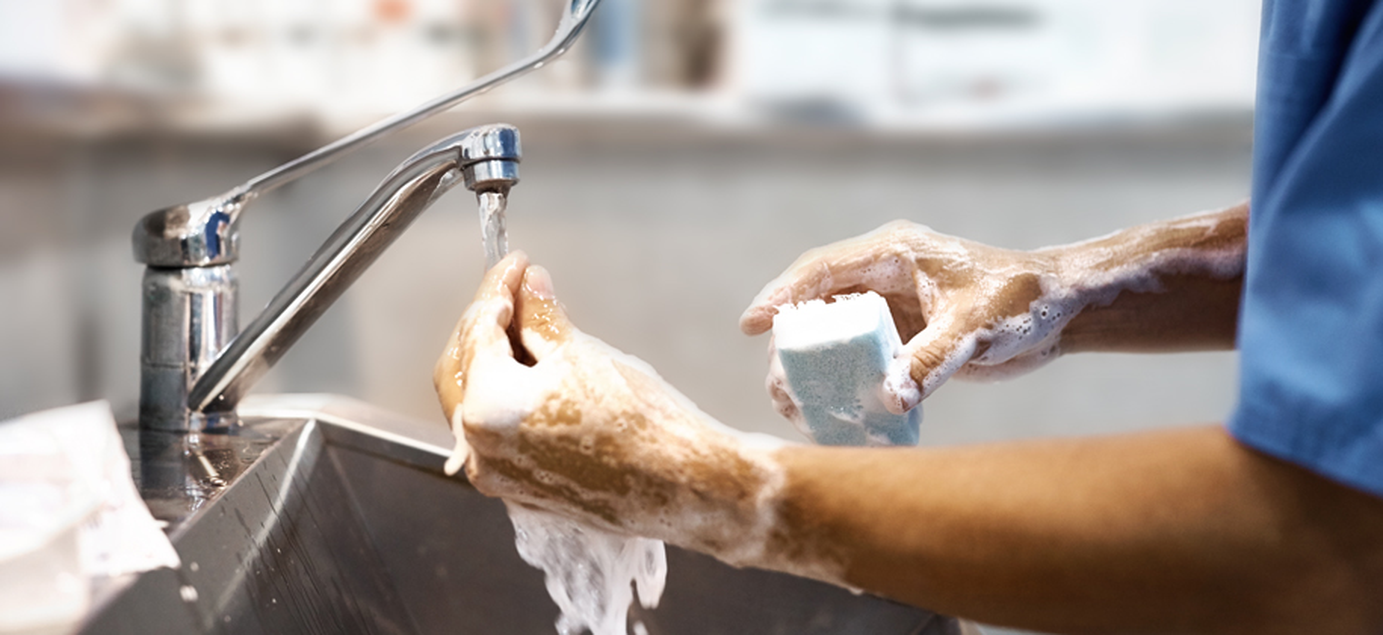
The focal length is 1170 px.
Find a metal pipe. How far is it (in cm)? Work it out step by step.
Position in the image: (355, 254)
Endpoints: (189, 405), (504, 124)
Apparent size = sqrt((504 - 189)^2 + (405 - 124)^2) = 422 px
Actual size: about 20.0 cm
Distance from the camera = focal length * actual size / apparent size = 1170 * 20.0 / 422 = 55.5 cm
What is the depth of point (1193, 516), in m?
0.393
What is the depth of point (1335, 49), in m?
0.411
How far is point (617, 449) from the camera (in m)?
0.446
